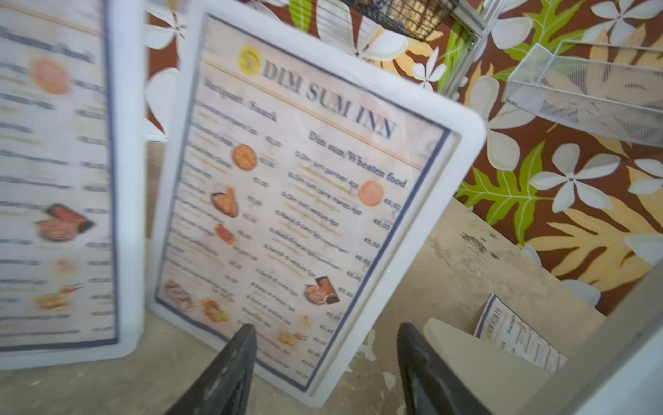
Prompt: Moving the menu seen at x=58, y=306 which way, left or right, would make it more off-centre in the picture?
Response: left

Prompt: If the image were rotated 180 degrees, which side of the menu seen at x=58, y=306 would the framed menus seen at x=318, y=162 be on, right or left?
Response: left

